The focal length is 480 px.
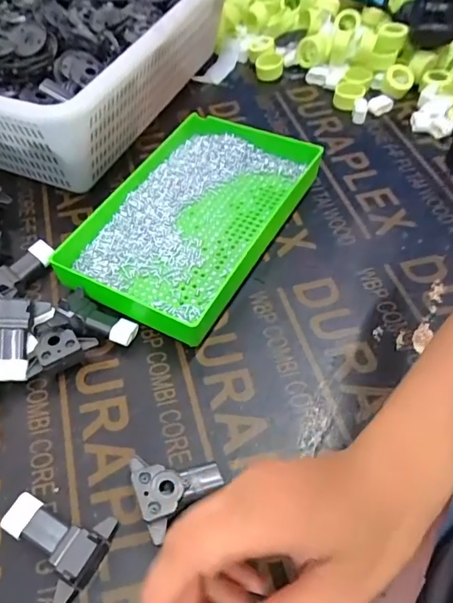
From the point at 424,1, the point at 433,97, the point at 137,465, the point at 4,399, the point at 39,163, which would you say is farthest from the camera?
the point at 424,1

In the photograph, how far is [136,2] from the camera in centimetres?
57.5

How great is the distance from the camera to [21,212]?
490 millimetres

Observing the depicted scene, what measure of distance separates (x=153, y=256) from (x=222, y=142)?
0.523 feet

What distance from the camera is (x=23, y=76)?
1.637 feet

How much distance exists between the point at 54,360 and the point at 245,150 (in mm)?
298

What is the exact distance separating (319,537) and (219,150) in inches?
16.03

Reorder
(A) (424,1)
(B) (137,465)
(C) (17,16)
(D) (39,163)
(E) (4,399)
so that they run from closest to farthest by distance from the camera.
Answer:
(B) (137,465)
(E) (4,399)
(D) (39,163)
(C) (17,16)
(A) (424,1)

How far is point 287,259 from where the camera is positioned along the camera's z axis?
0.450 m

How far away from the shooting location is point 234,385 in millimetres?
368

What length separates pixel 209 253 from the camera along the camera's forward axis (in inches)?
17.29

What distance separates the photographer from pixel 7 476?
0.317 metres

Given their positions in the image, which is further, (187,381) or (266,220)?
(266,220)

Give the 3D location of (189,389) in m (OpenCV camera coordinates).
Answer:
(-0.029, 0.069, 0.365)

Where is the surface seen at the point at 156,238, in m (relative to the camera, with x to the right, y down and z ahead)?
(-0.066, -0.057, 0.444)

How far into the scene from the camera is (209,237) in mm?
451

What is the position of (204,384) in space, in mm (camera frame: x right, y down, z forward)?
(-18, 66, 369)

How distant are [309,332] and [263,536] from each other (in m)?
0.231

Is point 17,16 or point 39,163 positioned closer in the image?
point 39,163

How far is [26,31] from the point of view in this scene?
53.2cm

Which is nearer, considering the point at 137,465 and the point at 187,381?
the point at 137,465

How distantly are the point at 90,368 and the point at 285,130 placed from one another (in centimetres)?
37.7

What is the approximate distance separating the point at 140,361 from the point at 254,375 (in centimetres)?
9.1
